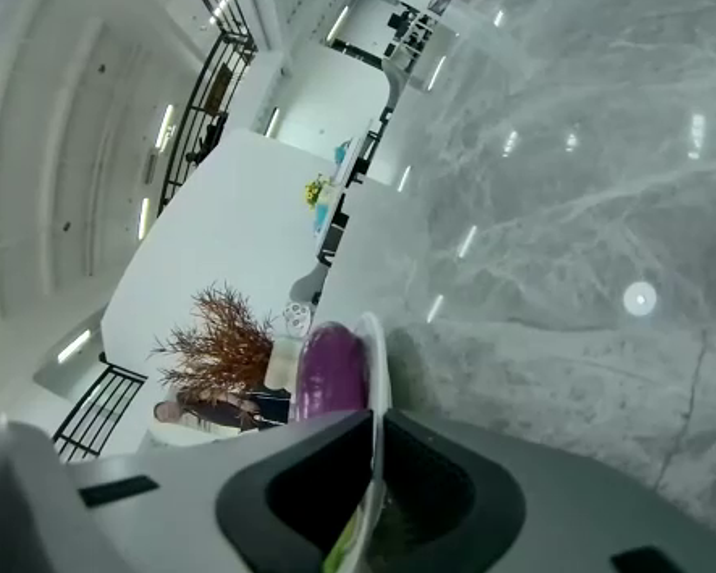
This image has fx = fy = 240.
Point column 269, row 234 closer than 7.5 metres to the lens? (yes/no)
Yes.
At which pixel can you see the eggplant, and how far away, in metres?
column 332, row 365, 0.19 metres
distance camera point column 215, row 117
~4.09 metres.
